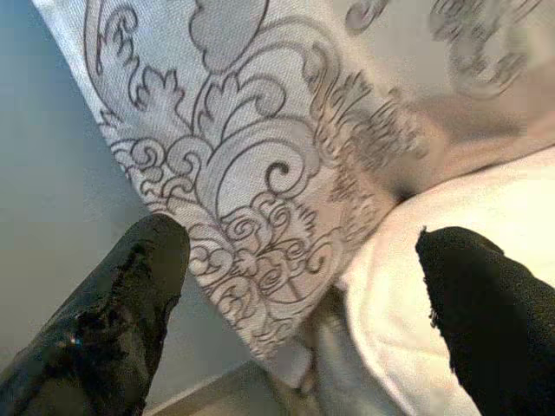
Pixel x=314, y=274 and pixel x=146, y=46 differ in depth, and the closer of them is pixel x=146, y=46.
Pixel x=338, y=84 and pixel x=461, y=82 differ in depth, and the closer of them is pixel x=338, y=84.
Pixel x=303, y=20 and pixel x=533, y=259 differ in depth, and the closer of them is pixel x=303, y=20.
The depth of pixel x=445, y=110 is 33.0cm.
The estimated distance from pixel x=146, y=46 to pixel x=533, y=259 is 32.8cm.
The distance from pixel x=445, y=110 to pixel x=461, y=82 is 2.7cm.
Pixel x=338, y=84 and pixel x=303, y=20 are 4.6cm apart.
